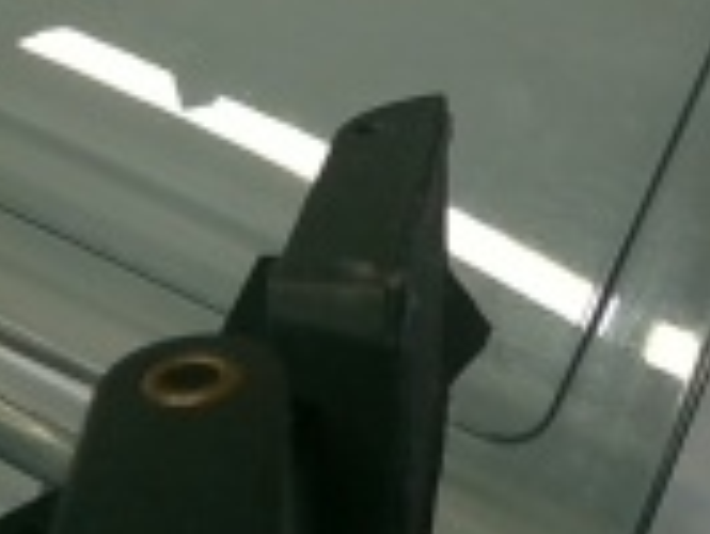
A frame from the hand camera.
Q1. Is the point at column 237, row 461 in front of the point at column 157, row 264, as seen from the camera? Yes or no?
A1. Yes

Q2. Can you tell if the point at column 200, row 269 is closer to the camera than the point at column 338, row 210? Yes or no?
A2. No

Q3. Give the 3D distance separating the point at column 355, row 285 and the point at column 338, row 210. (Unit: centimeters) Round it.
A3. Around 1 centimeter

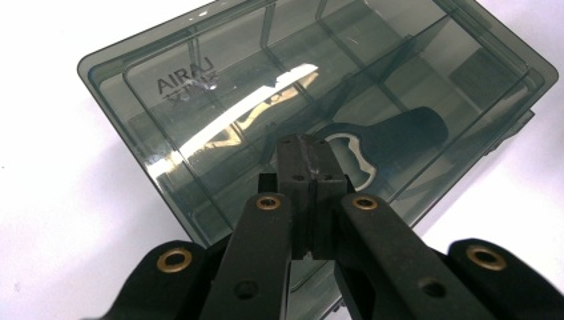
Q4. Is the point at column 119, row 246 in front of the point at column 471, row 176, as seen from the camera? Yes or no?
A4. Yes

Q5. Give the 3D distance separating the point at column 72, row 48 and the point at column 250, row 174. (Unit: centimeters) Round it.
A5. Around 13 centimeters

